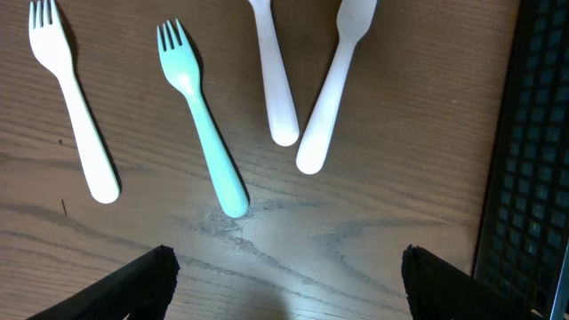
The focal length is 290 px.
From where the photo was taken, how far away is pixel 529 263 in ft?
0.632

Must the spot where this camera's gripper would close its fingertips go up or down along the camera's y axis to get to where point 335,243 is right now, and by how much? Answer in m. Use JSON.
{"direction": "down", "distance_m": 0.036}

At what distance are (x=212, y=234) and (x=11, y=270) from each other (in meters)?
0.178

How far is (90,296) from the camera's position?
0.203 feet

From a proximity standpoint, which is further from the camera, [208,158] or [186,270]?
[186,270]

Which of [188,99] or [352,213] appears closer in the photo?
[188,99]

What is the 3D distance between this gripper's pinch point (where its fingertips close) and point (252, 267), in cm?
16.6

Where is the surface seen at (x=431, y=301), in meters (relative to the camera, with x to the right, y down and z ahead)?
(0.040, 0.039, 0.079)

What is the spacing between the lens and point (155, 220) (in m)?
0.241

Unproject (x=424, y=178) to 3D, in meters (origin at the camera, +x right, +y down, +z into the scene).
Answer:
(0.113, 0.015, 0.237)

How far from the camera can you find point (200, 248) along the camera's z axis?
245 millimetres

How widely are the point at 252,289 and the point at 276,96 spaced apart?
16.6 centimetres

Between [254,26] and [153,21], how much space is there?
0.253 ft

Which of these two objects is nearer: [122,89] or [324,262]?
[122,89]

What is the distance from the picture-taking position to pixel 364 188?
238 mm

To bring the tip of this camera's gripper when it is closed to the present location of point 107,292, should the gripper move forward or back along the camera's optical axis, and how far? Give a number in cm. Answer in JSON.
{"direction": "back", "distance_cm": 3.0}

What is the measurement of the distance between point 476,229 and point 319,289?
14.3cm

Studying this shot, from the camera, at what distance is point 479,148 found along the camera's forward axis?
23.4cm

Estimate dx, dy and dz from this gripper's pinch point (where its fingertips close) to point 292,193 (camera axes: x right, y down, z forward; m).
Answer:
(0.006, -0.007, 0.143)

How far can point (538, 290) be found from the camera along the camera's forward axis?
0.184 metres

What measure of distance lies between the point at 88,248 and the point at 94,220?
0.085ft

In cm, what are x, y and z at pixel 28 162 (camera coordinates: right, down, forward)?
(-21.0, 0.1, 23.3)

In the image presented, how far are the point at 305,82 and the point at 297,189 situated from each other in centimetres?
8.6

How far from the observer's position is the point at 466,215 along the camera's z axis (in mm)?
242

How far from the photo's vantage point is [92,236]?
0.798 ft
